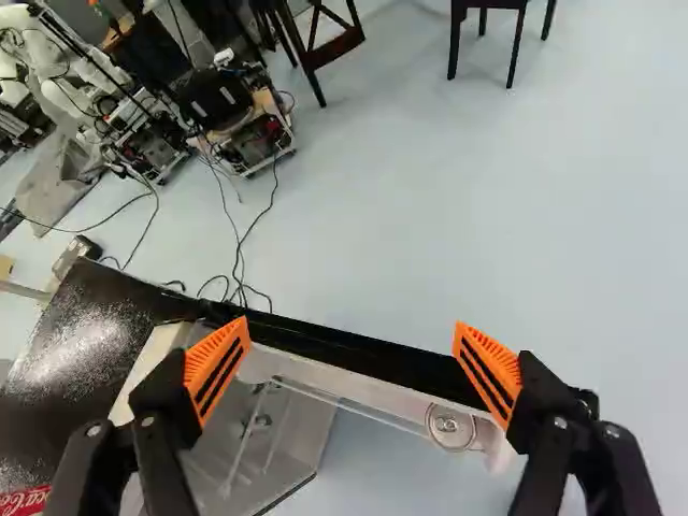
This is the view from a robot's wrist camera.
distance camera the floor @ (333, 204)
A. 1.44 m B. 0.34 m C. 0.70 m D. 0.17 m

A

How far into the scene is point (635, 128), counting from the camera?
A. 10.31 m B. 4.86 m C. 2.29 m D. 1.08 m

D

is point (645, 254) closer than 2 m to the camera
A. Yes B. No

A

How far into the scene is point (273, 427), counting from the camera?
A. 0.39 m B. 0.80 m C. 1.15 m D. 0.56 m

B

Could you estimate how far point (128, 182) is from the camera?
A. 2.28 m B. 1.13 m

A

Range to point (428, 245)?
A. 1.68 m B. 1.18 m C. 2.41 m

B

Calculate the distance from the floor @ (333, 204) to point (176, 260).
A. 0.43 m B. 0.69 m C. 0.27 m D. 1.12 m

D

